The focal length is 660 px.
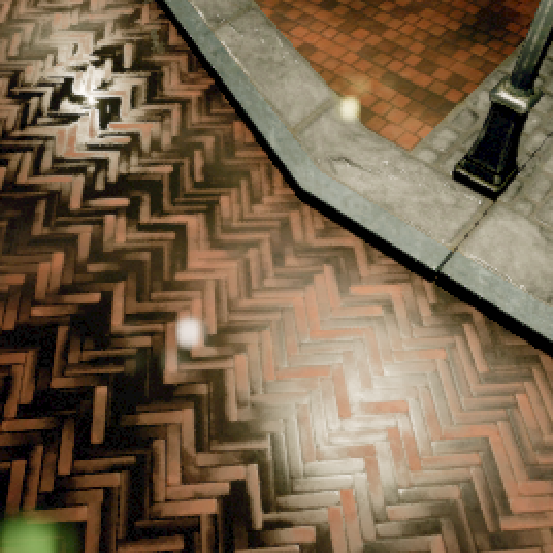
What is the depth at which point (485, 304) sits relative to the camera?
447 centimetres

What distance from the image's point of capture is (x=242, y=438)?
3.99m

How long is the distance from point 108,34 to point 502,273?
169 inches

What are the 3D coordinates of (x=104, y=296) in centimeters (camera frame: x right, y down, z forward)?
(-116, 11, 451)

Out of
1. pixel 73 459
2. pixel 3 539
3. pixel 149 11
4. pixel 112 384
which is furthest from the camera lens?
pixel 149 11

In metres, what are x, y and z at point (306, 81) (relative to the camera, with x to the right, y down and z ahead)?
(0.27, -1.75, 5.71)

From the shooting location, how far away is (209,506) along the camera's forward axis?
377 cm

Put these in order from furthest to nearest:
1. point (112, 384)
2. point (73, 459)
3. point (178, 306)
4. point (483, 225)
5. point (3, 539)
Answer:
point (483, 225)
point (178, 306)
point (112, 384)
point (73, 459)
point (3, 539)

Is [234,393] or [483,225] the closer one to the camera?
[234,393]

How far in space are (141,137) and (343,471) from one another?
3106 millimetres

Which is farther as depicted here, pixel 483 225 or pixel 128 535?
pixel 483 225

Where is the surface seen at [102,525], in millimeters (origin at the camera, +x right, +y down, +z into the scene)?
(-926, 1300, 3692)

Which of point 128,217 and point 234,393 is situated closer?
point 234,393

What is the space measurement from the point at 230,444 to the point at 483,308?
192 centimetres

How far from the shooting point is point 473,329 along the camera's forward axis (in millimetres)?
4491

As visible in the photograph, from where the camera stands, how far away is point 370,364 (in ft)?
14.1

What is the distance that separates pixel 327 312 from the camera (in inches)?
178

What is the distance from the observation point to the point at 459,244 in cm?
475

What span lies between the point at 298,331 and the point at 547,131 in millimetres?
2876

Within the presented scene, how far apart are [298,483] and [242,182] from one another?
2.34m

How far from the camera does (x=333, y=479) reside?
3.88 meters

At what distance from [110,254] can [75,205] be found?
562 mm

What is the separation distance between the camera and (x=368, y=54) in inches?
237
